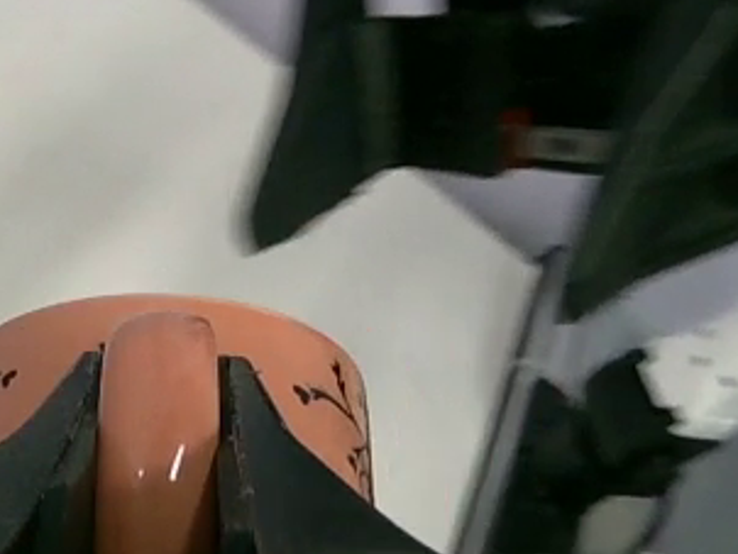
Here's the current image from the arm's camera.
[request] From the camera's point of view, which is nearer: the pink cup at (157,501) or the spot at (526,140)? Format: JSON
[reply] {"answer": "pink cup at (157,501)"}
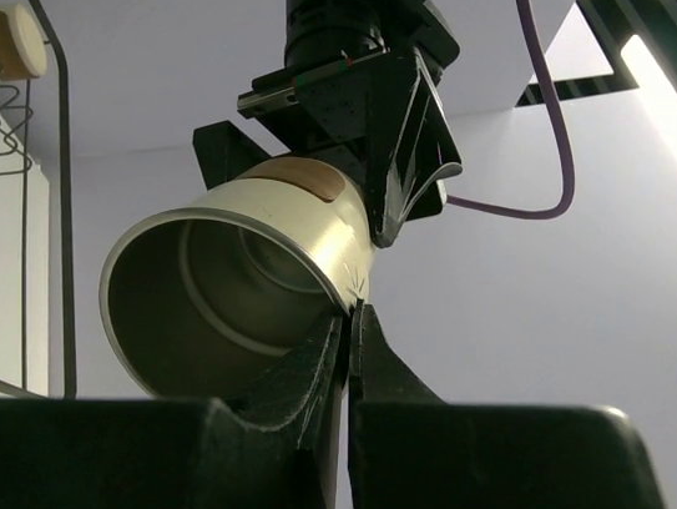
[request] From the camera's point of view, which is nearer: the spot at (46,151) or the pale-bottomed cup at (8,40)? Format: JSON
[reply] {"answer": "pale-bottomed cup at (8,40)"}
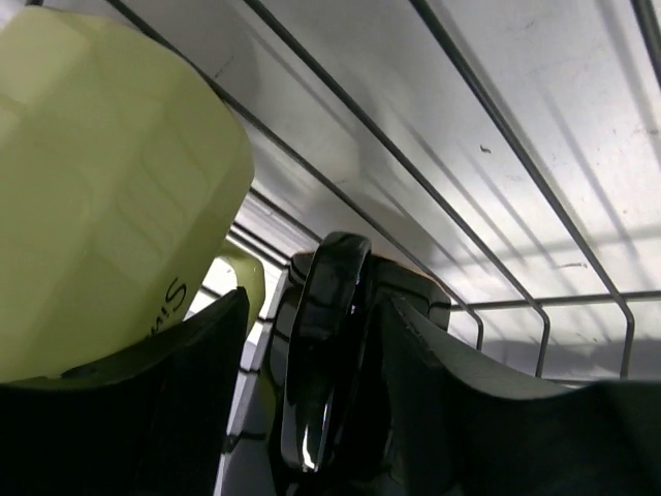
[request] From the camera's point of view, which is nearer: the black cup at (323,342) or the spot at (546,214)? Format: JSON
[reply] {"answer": "black cup at (323,342)"}
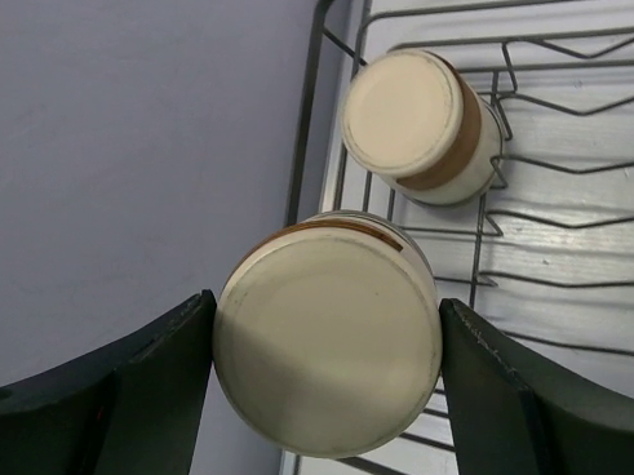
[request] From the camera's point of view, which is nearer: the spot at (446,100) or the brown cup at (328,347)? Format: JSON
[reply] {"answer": "brown cup at (328,347)"}
